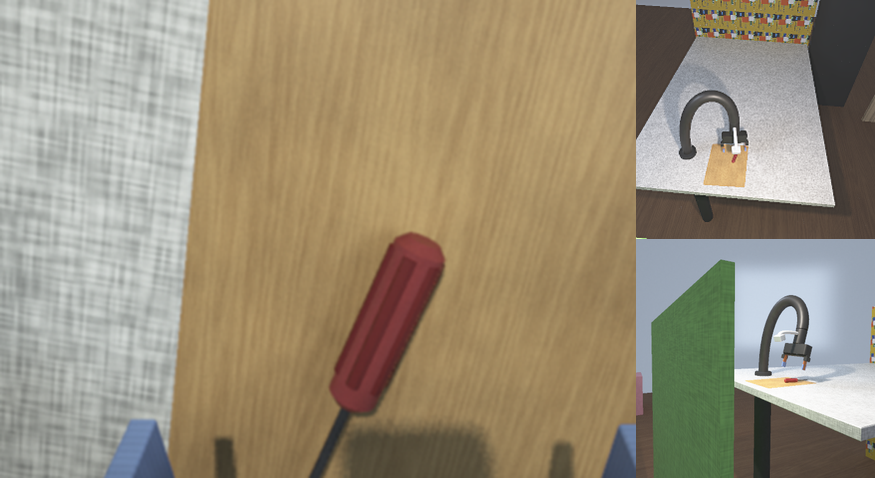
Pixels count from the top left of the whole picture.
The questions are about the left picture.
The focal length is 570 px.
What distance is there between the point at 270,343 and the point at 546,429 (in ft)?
0.340

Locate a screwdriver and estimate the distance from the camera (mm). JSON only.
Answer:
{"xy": [379, 335], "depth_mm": 174}

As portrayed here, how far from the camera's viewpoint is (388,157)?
0.576 feet

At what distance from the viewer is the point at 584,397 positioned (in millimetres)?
195

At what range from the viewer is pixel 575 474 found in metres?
0.204

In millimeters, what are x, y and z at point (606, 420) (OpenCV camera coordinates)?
(103, 65, 197)

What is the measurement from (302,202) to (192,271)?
4.4cm

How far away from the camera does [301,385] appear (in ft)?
0.660

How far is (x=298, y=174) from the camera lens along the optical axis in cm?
18.0

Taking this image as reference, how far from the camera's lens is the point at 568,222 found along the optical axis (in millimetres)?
177

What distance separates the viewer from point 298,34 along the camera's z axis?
16.7 cm

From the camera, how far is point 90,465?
21.7 cm

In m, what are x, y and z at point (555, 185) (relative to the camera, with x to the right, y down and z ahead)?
(0.074, -0.017, 0.174)

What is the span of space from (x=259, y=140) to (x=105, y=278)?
6.9 cm
